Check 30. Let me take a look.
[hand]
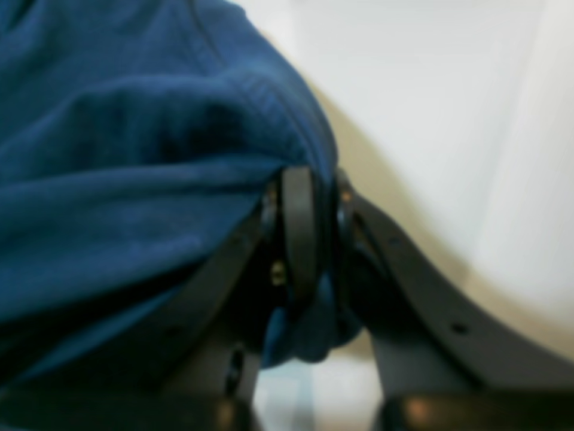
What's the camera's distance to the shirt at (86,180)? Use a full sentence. The photo places the shirt at (86,180) at a depth of 13.8 centimeters.
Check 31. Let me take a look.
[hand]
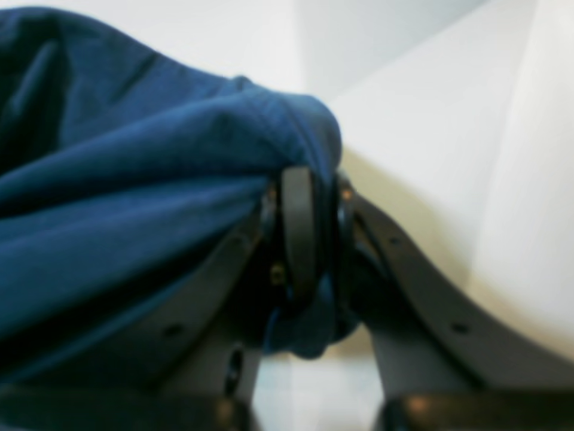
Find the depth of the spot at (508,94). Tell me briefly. The depth of the spot at (508,94) is 20.4 centimeters.
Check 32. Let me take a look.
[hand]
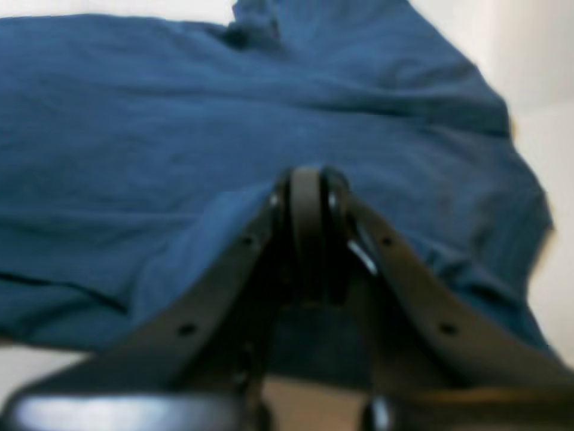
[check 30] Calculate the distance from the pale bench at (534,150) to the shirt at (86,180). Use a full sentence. As the crow flies, the pale bench at (534,150) to the shirt at (86,180) is 21.2 centimeters.
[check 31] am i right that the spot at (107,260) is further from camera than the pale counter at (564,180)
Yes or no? No.
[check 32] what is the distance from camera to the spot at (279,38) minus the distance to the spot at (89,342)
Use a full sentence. The depth offset of the spot at (279,38) relative to the spot at (89,342) is 8.0 centimeters.
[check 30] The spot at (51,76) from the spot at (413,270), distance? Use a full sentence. The segment joining the spot at (51,76) and the spot at (413,270) has a length of 16.6 centimeters.
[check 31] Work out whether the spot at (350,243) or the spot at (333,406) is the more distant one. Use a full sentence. Of the spot at (350,243) and the spot at (333,406), the one farther from the camera is the spot at (333,406).
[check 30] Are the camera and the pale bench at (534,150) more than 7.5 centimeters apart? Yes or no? Yes.
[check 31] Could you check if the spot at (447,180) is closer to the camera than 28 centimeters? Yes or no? Yes.
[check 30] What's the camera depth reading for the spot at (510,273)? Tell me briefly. The depth of the spot at (510,273) is 15.8 centimeters.
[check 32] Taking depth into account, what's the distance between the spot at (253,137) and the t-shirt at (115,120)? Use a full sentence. Measured point to point, the spot at (253,137) and the t-shirt at (115,120) are 12.5 centimeters apart.
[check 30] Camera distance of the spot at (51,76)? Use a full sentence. From the lens, the spot at (51,76) is about 14.9 centimeters away.
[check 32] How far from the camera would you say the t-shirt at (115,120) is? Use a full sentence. Relative to the camera, the t-shirt at (115,120) sits at a depth of 30.1 centimeters.
